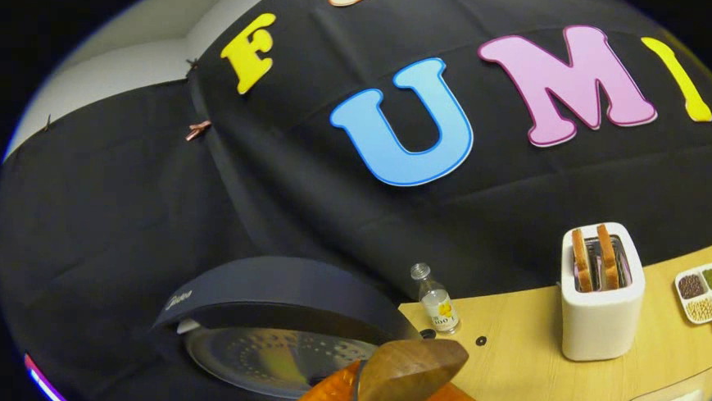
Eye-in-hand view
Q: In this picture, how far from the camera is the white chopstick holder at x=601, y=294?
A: Roughly 195 millimeters from the viewpoint.
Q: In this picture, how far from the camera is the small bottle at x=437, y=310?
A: Roughly 476 millimeters from the viewpoint.
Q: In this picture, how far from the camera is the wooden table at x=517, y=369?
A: Roughly 291 millimeters from the viewpoint.
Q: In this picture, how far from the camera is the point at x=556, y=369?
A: Roughly 238 millimeters from the viewpoint.
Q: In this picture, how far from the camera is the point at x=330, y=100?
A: Roughly 641 millimeters from the viewpoint.
